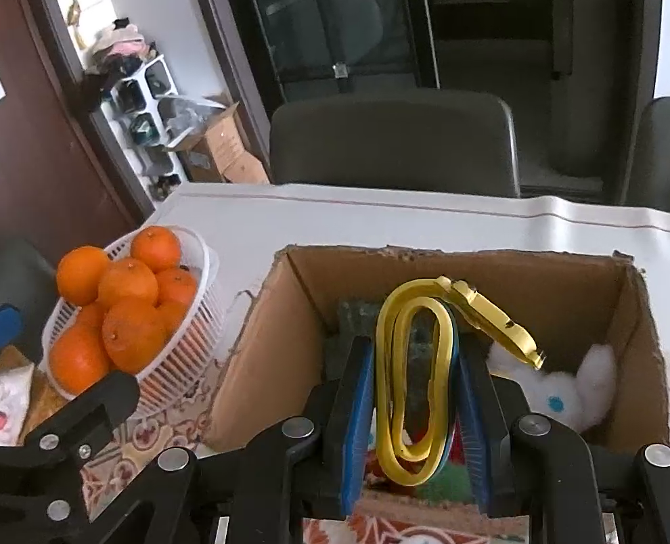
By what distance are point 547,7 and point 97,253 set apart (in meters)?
3.05

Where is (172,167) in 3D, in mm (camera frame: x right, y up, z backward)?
(-766, 459, -1784)

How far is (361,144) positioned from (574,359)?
40.2 centimetres

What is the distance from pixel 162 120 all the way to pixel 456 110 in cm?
154.3

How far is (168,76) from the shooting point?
162.1 cm

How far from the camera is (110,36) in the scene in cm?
144.2

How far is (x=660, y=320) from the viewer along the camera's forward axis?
307 mm

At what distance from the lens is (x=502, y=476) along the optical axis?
66 millimetres

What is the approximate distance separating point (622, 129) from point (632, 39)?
35.4 cm

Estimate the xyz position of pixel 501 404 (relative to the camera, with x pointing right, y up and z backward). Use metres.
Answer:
(0.036, -0.030, -0.085)

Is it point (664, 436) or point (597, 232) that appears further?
point (597, 232)

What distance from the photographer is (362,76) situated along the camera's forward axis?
56.47 inches

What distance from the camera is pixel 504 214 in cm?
46.7

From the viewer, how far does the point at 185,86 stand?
1.66 m

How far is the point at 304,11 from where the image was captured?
1.31m

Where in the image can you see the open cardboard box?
(244, 363)

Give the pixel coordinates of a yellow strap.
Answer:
(410,383)

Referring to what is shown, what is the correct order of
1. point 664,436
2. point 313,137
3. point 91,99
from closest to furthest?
point 664,436, point 313,137, point 91,99

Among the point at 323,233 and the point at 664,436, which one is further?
the point at 323,233
